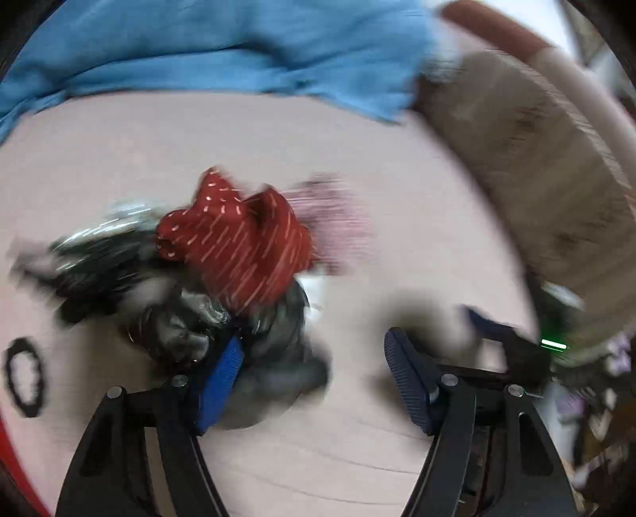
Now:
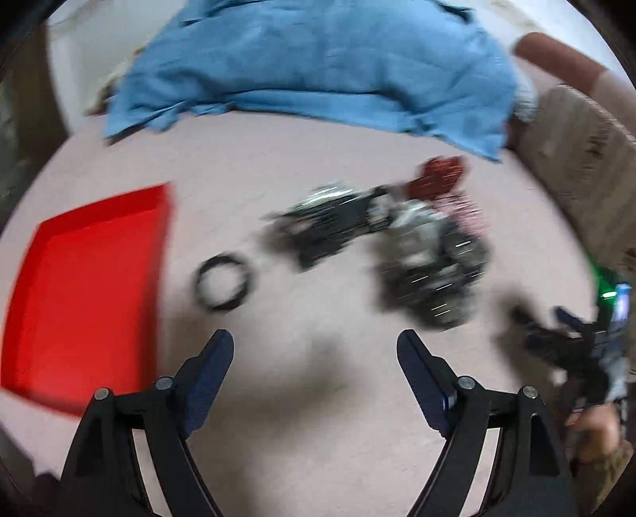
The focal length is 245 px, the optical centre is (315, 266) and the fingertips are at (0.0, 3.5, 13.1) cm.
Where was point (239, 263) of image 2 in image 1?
[31, 351]
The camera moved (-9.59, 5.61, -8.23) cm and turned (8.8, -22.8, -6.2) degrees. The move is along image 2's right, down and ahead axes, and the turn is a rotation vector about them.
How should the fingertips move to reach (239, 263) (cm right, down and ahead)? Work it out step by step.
Match in image 1: (31, 351)
Lens distortion: too large to triangulate
Estimated depth ≈ 21.6 cm
Right of the camera ≈ -7.0 cm
Down from the camera ≈ -0.3 cm
Offset = (right, down, depth) - fingertips = (-7.0, -0.3, 21.6) - (0.0, 3.5, 13.1) = (-7.0, -3.8, 8.5) cm
If I closed now, would that point be between the fingertips? no
